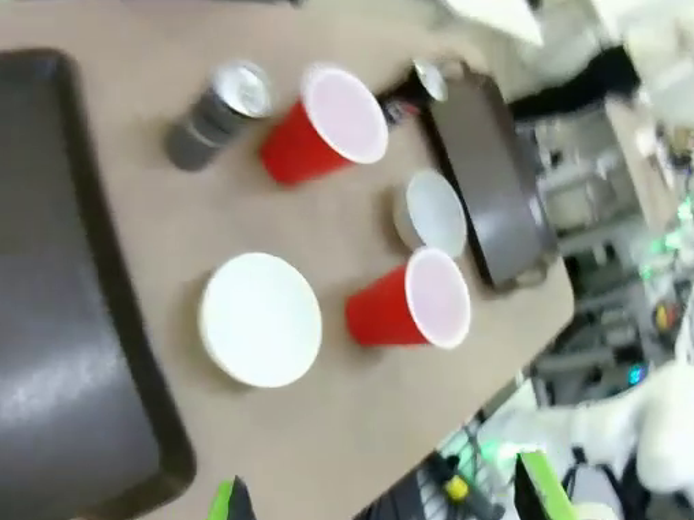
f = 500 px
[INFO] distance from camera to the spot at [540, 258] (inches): 31
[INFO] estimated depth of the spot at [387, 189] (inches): 24
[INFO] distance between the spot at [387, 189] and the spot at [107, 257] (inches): 14
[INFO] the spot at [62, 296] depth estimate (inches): 13
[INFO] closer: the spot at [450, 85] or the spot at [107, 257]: spot at [107, 257]
